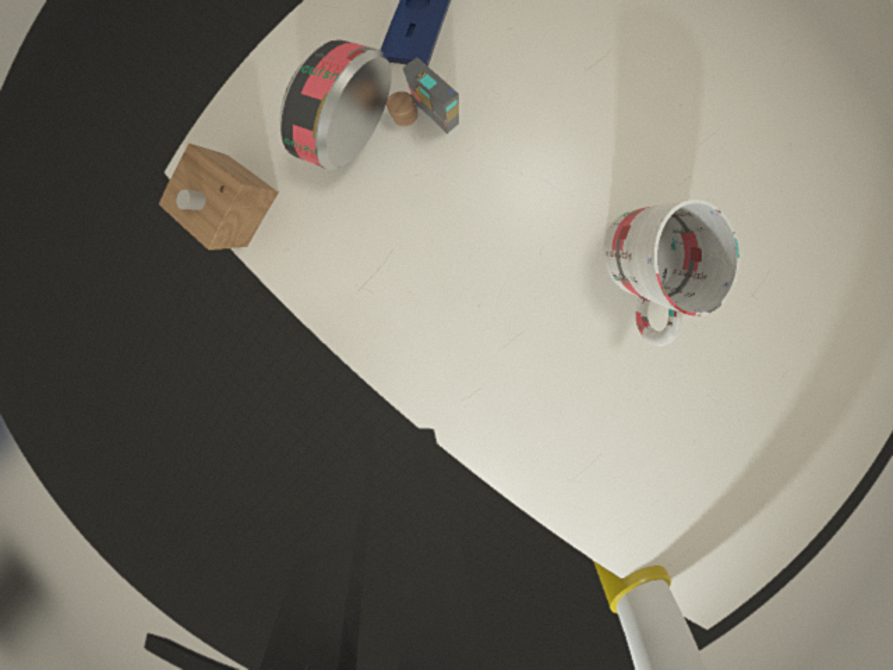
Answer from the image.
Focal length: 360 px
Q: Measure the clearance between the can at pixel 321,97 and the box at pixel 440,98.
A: 15 mm.
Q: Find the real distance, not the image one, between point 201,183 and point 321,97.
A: 114 mm.
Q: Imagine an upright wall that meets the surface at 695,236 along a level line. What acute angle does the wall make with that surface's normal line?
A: 89 deg.
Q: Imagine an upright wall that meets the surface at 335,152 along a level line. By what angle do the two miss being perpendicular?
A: 90 deg.
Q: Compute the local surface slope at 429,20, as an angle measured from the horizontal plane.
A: 0 deg.
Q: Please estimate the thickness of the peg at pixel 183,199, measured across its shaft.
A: 13 mm.
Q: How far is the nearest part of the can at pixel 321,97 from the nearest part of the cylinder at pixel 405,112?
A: 5 mm.
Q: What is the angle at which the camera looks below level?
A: 75 deg.
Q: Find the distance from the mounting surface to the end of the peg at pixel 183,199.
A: 18 mm.
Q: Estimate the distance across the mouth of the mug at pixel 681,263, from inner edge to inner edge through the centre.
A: 66 mm.
